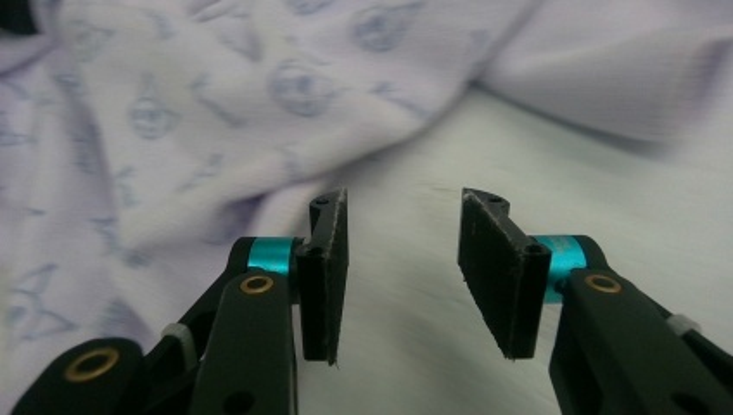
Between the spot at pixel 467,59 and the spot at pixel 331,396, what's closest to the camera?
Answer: The spot at pixel 331,396.
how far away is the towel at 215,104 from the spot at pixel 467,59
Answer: 109 mm.
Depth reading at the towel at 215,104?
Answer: 151 mm.
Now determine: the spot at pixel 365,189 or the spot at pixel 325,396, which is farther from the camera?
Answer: The spot at pixel 365,189.
